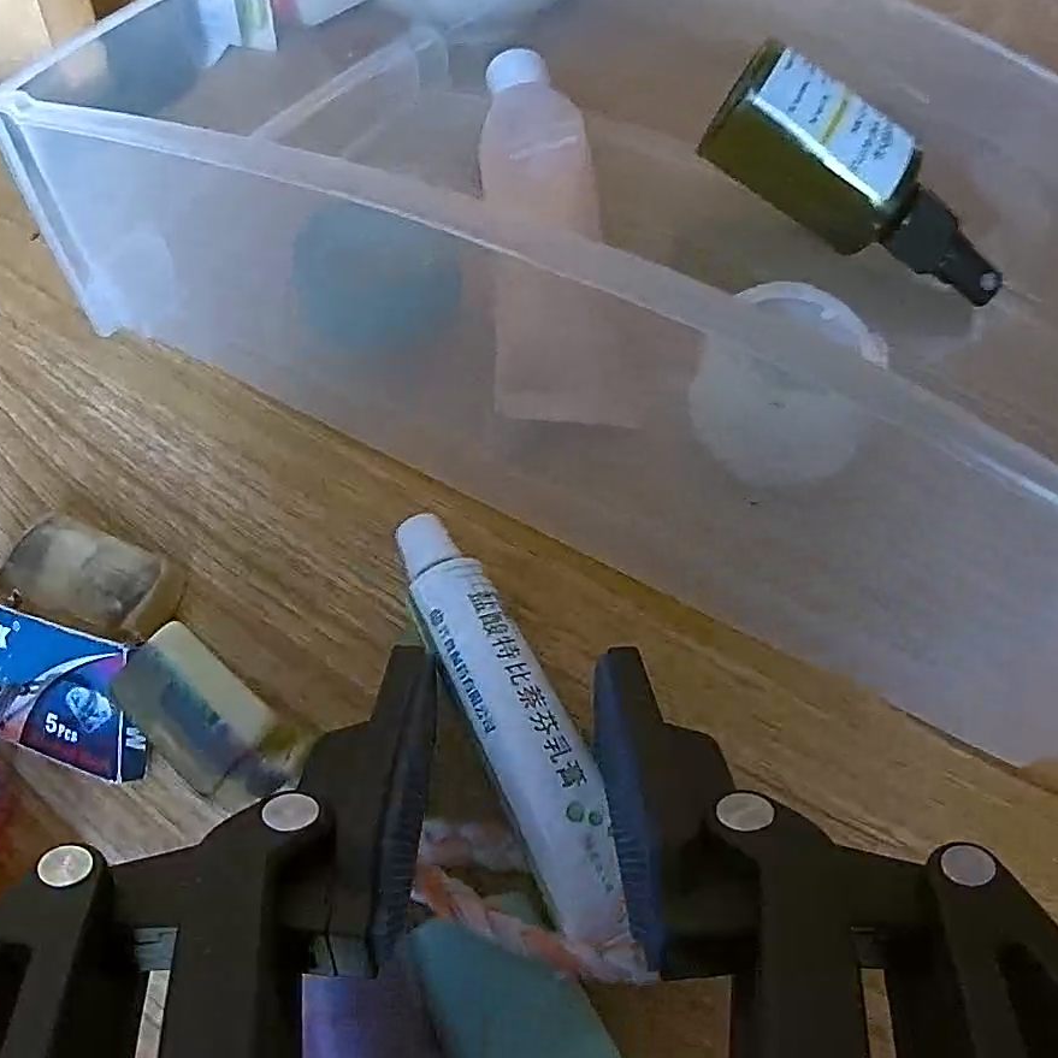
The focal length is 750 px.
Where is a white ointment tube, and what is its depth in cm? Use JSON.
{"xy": [510, 655], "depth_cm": 11.8}
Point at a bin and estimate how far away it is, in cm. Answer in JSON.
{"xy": [884, 535], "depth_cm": 9.1}
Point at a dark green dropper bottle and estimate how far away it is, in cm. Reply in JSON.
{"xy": [823, 155], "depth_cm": 16.0}
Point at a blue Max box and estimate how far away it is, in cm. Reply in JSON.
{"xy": [35, 679], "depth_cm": 11.5}
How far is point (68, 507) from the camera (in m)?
0.151
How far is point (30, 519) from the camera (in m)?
0.149
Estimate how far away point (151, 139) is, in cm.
10.2
